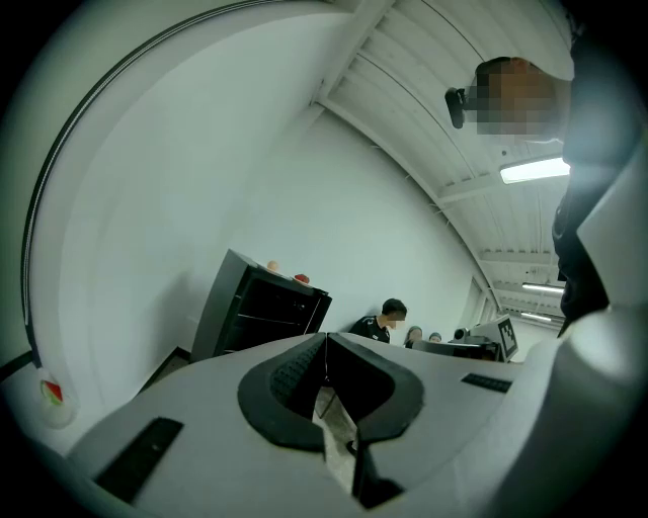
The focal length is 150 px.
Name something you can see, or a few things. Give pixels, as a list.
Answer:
- fridge (258, 310)

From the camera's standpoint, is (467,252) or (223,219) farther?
(467,252)

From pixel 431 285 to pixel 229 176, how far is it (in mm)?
2575

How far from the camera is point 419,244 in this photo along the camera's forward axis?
70.39 inches

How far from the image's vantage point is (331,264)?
136.1cm

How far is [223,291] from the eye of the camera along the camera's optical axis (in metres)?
0.52

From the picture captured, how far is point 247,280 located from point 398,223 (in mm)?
1689

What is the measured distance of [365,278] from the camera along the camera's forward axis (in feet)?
4.91

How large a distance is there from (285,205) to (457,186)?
2098 millimetres

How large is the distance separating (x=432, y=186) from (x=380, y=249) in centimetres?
119.0

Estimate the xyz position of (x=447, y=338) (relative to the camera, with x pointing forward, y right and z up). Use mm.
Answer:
(2187, 2270, -1490)

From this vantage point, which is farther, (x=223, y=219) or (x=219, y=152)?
(x=223, y=219)

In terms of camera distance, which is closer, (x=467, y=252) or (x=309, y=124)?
(x=309, y=124)

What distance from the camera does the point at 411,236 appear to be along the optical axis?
1.73m

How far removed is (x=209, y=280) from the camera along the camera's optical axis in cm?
98.3

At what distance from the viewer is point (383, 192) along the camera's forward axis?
1.56m

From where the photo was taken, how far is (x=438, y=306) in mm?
2001

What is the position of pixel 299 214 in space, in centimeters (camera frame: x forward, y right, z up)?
(124.1, -20.9, 36.2)
